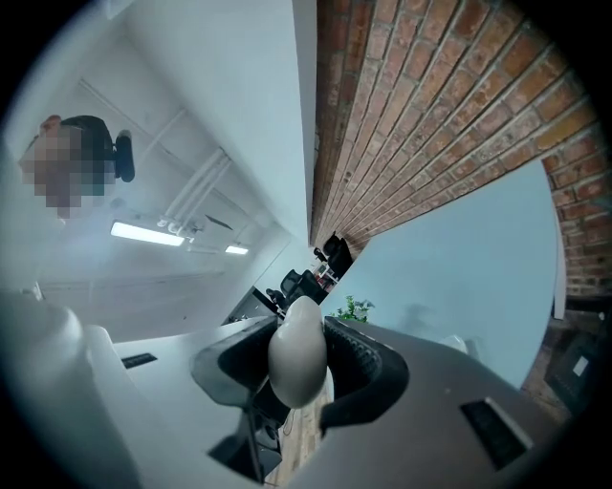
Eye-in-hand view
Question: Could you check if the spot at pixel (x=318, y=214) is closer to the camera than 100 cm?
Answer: No.

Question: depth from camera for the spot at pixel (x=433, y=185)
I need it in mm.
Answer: Around 436 mm.

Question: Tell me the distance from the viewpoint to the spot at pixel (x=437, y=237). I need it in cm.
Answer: Estimated at 40.6 cm.

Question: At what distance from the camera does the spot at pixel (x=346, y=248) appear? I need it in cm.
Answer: It's about 178.3 cm away.

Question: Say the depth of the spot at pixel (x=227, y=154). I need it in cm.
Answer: Maybe 162.3 cm.

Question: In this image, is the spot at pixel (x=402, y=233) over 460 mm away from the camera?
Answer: Yes.

